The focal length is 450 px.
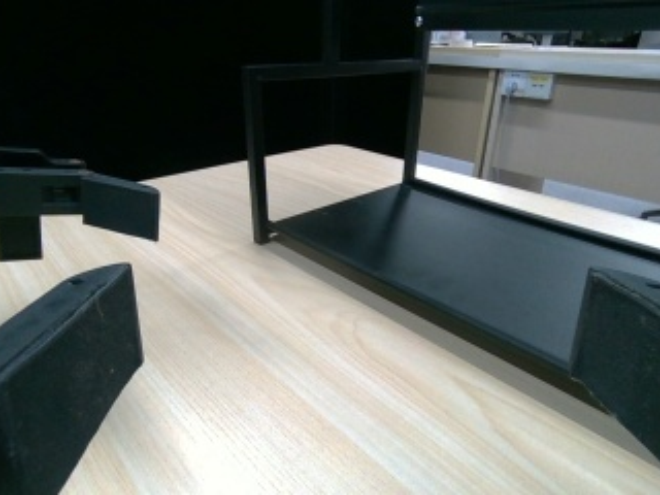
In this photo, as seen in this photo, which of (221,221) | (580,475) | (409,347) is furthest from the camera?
(221,221)

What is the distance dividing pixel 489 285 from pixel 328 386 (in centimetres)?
13.1

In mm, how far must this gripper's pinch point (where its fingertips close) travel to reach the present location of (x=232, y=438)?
129

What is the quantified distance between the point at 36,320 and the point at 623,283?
0.327 feet

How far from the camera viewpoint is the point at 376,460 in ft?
0.63

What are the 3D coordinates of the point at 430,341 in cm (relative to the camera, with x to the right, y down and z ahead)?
(5.8, 5.5, 26.4)

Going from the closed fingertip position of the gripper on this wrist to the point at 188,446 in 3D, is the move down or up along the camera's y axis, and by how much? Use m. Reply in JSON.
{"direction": "down", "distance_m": 0.082}

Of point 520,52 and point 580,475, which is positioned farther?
point 520,52

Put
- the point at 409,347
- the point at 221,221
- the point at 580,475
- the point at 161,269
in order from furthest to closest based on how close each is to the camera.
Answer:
the point at 221,221
the point at 161,269
the point at 409,347
the point at 580,475

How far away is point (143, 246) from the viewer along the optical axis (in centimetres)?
37.4

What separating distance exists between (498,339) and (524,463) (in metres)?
0.07

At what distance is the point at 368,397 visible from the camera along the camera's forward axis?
0.22 m

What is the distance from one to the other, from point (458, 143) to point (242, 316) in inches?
63.06

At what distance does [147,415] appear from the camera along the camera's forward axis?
21.1cm

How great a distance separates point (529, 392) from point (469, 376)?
2.9 cm

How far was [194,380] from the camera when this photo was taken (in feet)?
0.77

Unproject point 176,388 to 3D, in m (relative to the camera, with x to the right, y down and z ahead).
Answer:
(-0.079, 0.073, 0.228)

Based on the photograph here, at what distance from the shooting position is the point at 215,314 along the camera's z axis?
0.29 meters

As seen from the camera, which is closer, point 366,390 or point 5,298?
point 366,390

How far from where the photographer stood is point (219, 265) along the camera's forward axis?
13.66 inches

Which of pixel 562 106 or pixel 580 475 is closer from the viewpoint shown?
pixel 580 475

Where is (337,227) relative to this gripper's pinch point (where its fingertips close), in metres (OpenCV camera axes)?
(0.001, -0.022, 0.255)

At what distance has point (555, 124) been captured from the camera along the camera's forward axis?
4.955 ft

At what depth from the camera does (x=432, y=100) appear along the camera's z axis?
1.74 metres

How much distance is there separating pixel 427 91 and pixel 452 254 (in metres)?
1.56

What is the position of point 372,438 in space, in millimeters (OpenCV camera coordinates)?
(19, 86, 203)

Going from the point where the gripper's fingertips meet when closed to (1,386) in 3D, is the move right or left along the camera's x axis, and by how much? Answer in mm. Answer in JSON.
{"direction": "left", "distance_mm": 46}
